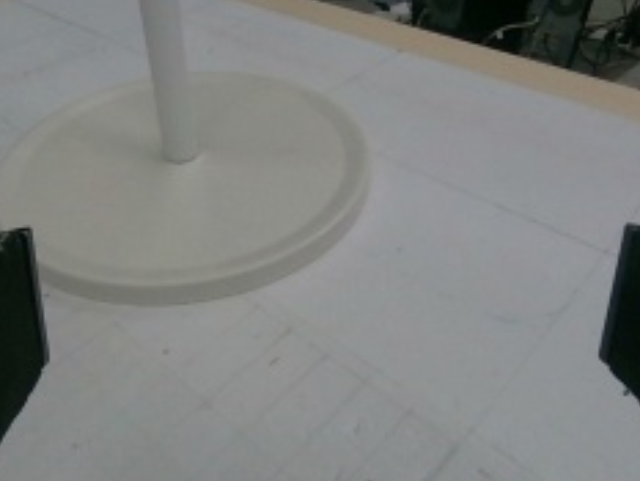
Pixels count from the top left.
<question>How much is the distance from pixel (333,12) to pixel (490,166)?
A) 133 millimeters
B) 193 millimeters
C) 280 millimeters
D) 91 millimeters</question>
<answer>C)</answer>
<question>How much is the distance from pixel (341,427) to pixel (424,300)?
A) 73 millimeters
B) 52 millimeters</question>
<answer>A)</answer>
<question>How much is the distance from pixel (476,331) to pixel (352,218)?
A) 82 millimeters
B) 134 millimeters</question>
<answer>A)</answer>
